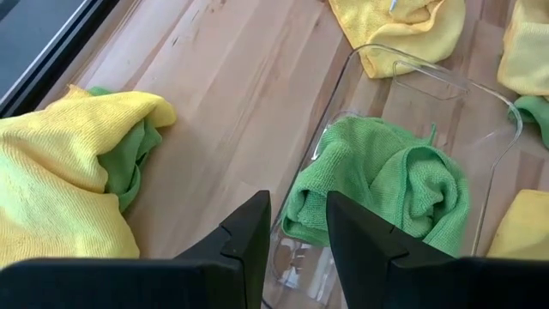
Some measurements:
Q1. which direction should the robot hand go, and how much, to face the yellow towel at (x=62, y=220) straight on
Tell me briefly.
A1. Move 20.1 centimeters left and 8.1 centimeters down.

Q2. how much left or right till im lined up with the green cloth at (x=376, y=164)
Tell me briefly.
A2. I'd say 8.8 centimeters right.

Q3. how far away is the green cloth at (x=376, y=164) from the camera in this shot
Tell me briefly.
A3. 27.6 centimeters, roughly.

